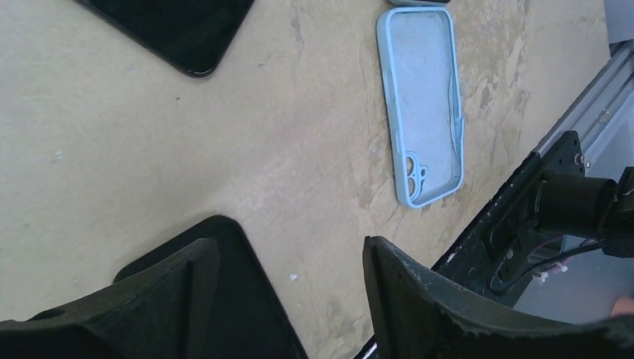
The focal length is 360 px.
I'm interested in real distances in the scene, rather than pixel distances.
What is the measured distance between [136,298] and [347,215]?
19.3 centimetres

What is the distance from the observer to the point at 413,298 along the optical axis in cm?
9.0

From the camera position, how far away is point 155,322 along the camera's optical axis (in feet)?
0.289

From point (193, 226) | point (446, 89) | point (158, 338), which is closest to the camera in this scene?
point (158, 338)

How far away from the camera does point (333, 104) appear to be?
0.246 m

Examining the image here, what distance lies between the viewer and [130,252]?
0.604 feet

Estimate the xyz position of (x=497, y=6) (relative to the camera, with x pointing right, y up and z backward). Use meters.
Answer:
(0.170, 0.163, -0.337)

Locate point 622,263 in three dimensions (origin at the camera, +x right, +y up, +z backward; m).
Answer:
(0.489, -0.134, -0.571)

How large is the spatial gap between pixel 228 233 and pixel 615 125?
0.568 metres

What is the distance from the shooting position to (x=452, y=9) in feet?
0.993

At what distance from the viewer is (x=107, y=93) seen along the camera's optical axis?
6.75 inches

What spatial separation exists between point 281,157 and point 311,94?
46 mm

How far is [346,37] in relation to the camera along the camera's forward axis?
246mm

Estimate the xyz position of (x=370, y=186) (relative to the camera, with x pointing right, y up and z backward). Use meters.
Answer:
(0.041, -0.005, -0.273)

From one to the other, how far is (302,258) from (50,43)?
0.595ft

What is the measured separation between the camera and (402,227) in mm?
296

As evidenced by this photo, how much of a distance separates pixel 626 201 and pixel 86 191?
40.2 centimetres

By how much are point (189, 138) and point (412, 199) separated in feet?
0.600

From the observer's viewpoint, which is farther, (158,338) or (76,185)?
(76,185)

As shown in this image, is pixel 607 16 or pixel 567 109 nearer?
pixel 567 109

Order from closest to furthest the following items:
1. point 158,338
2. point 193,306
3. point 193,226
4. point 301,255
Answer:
1. point 158,338
2. point 193,306
3. point 193,226
4. point 301,255

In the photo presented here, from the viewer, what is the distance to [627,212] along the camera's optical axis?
0.301 metres

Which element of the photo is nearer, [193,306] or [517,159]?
[193,306]
